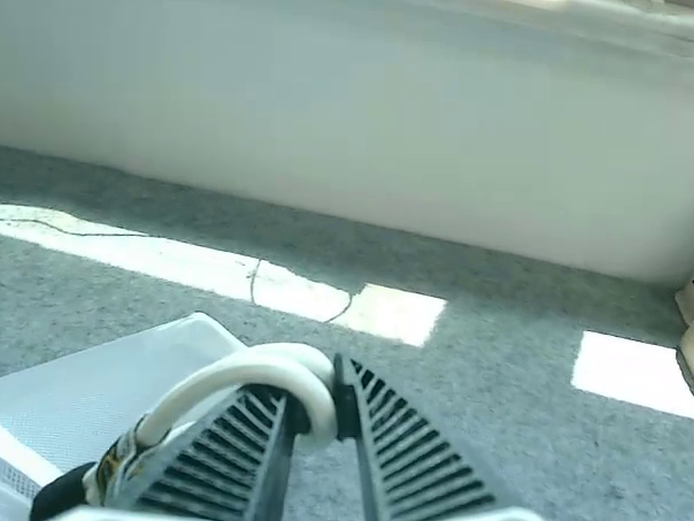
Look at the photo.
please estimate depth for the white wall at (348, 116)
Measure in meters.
The camera is 0.530 meters from the white wall at (348, 116).
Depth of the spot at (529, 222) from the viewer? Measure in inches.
I'd estimate 22.0 inches.
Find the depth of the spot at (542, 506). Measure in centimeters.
Around 35.4 centimeters.
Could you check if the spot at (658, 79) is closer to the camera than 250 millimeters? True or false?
false
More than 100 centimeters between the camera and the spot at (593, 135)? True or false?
false
